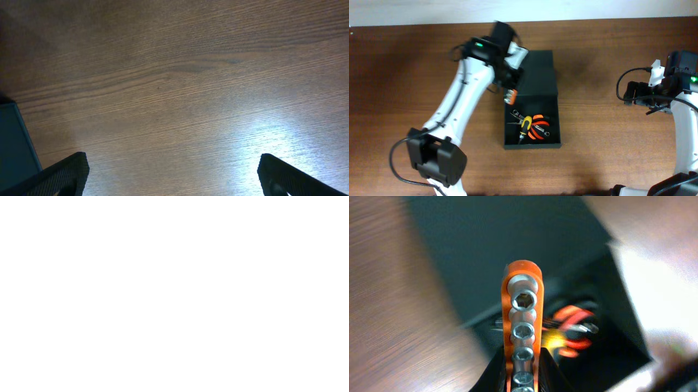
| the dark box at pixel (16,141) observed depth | 10.0 in |
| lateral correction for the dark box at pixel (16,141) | left: 9.0 in |
